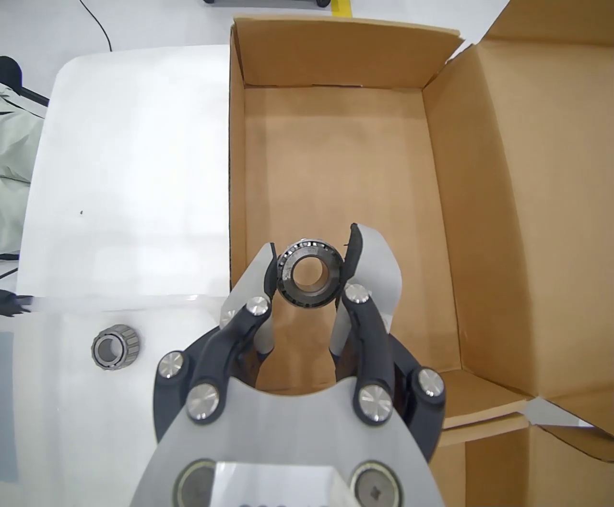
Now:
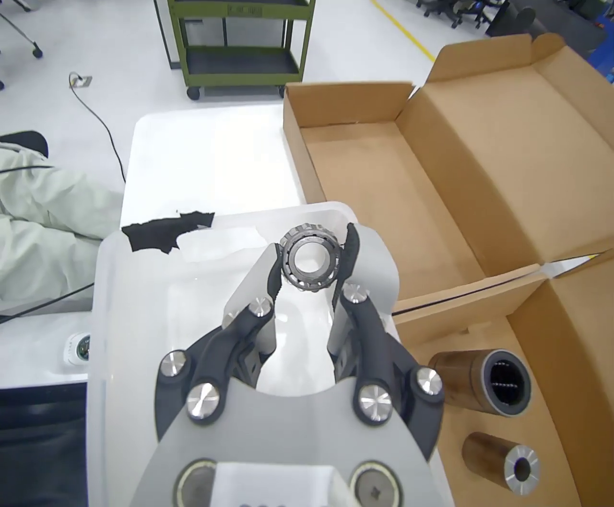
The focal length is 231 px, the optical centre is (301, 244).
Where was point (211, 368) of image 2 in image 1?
on the gripper
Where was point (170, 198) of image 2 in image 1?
[77, 191]
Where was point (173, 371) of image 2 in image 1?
on the gripper
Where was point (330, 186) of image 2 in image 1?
[288, 196]
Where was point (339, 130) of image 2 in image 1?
[328, 99]
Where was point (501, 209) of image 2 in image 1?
[522, 298]
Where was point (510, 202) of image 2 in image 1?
[541, 294]
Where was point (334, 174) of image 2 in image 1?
[299, 176]
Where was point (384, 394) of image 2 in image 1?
on the gripper
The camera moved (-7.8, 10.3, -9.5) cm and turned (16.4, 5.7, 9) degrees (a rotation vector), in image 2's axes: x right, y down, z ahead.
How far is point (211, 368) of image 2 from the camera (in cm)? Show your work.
Same point in image 1: it moves with the camera, so can't triangulate
Estimated depth ≈ 6.5 cm
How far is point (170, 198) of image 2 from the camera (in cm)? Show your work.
Same point in image 1: (77, 191)
Lens distortion: too large to triangulate
Estimated depth ≈ 29.3 cm
